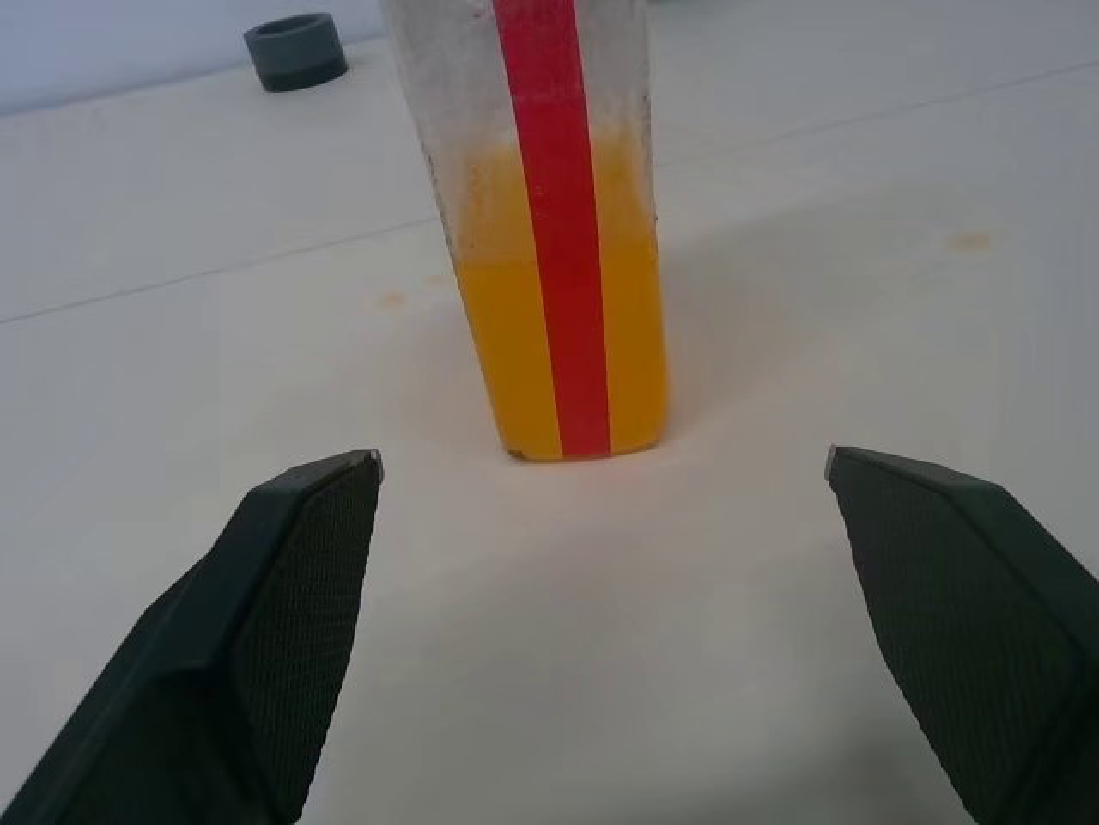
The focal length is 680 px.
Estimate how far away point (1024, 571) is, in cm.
6.4
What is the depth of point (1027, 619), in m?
0.062
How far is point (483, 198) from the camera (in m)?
0.126
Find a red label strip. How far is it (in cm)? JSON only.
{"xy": [540, 42], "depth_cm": 11.1}
